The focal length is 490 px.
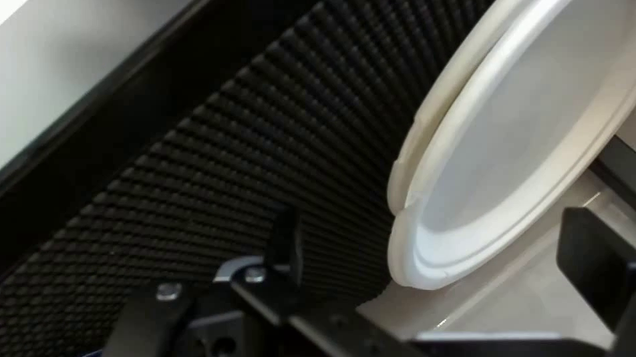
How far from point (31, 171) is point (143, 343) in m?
0.053

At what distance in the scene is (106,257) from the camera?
160mm

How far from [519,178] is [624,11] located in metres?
0.117

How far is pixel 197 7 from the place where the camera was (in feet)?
0.365

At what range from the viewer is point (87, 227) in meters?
0.144

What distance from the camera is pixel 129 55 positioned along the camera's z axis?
0.113m

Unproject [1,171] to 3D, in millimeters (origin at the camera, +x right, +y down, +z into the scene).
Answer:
(-72, -2, 115)

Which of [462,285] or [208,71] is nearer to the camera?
[208,71]

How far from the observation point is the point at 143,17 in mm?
113

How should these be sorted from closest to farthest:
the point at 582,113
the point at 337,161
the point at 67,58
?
the point at 67,58 → the point at 337,161 → the point at 582,113

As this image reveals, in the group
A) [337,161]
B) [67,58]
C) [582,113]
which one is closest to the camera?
[67,58]

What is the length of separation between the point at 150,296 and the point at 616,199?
368mm

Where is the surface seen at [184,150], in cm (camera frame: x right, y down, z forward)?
(-3.8, -0.8, 14.4)

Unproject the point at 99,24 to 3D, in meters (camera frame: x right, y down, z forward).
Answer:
(-0.051, -0.036, 0.116)

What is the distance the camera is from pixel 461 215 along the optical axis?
0.947ft

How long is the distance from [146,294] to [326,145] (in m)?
0.093

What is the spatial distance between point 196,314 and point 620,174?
13.85 inches

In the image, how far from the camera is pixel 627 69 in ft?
0.905

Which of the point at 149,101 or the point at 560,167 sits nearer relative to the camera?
the point at 149,101

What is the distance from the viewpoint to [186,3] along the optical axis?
0.363 feet

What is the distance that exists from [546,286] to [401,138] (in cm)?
23.1

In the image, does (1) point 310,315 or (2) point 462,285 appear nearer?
(1) point 310,315

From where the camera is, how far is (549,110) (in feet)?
0.863
